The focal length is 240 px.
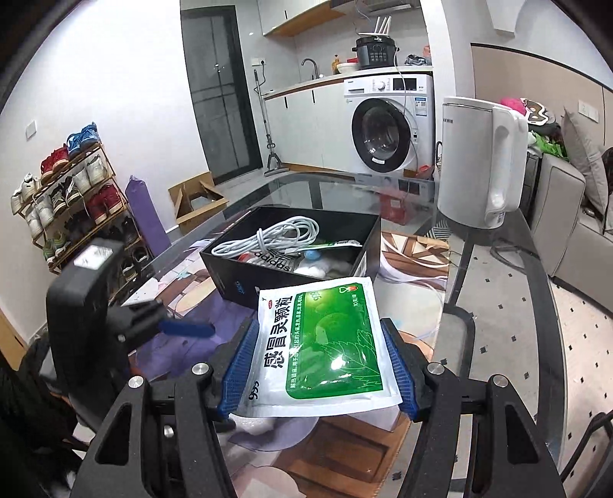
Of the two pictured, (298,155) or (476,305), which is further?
(298,155)

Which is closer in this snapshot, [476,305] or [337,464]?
[337,464]

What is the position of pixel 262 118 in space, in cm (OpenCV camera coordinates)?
(-59.0, -157.6, 211.8)

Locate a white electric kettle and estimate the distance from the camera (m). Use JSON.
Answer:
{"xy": [478, 164], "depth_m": 0.290}

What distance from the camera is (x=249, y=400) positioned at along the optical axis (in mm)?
91

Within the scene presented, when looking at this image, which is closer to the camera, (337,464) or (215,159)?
(337,464)

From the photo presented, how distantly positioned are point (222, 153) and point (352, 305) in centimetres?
249.7

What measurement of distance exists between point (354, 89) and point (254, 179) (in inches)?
58.73

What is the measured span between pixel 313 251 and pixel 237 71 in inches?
102.93

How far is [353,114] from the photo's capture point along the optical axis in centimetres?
132.1

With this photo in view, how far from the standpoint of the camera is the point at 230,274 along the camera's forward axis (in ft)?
0.802

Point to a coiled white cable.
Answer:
[276, 237]

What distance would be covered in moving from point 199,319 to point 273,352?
0.672ft

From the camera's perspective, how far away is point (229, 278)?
0.250m

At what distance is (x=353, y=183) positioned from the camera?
58.3 cm

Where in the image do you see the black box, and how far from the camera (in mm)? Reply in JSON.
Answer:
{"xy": [290, 253], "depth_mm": 275}

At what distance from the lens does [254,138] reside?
2233 mm

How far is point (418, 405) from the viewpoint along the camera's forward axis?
6.3cm

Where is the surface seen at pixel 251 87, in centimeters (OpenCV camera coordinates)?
(-69.6, -185.8, 186.9)

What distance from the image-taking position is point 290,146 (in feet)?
7.013

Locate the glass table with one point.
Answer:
(498, 307)
